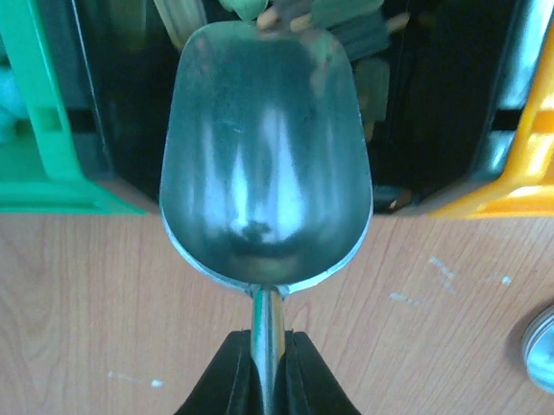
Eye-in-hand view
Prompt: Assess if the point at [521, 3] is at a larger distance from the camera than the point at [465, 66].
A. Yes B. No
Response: B

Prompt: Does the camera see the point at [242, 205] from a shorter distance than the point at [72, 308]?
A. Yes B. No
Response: A

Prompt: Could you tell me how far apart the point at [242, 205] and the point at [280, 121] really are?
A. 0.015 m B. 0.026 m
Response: B

